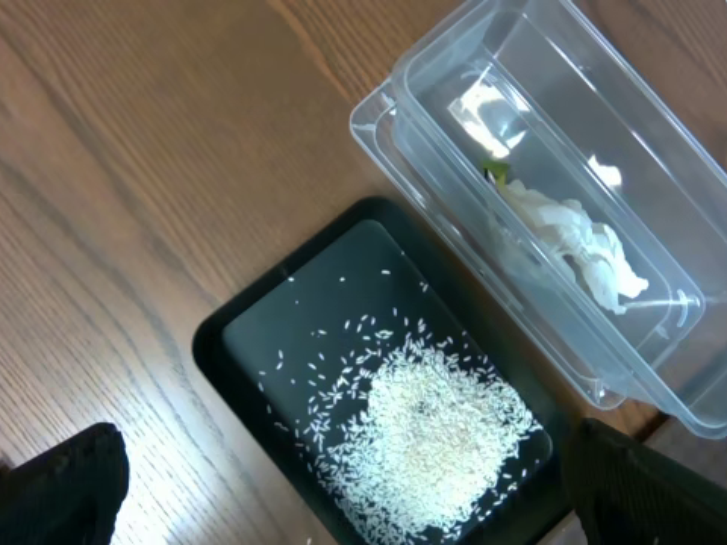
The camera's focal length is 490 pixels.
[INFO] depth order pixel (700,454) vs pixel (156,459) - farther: pixel (700,454)
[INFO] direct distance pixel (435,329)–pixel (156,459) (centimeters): 24
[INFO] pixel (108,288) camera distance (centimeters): 37
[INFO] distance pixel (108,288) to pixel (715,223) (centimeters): 46
